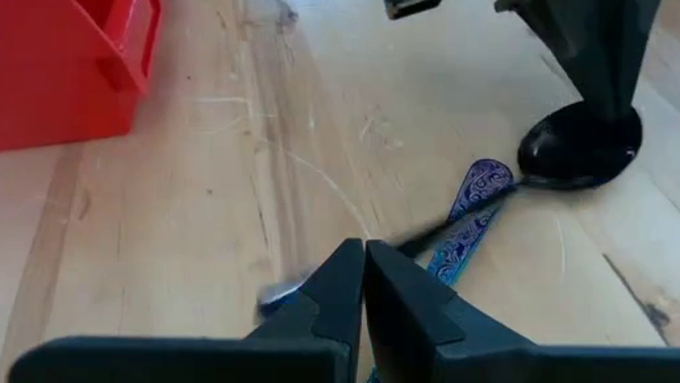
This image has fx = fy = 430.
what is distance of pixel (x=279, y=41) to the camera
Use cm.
27.1
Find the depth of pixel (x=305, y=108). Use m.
0.231
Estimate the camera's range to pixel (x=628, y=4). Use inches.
7.2
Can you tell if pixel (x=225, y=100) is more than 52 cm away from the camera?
no
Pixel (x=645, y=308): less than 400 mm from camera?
yes
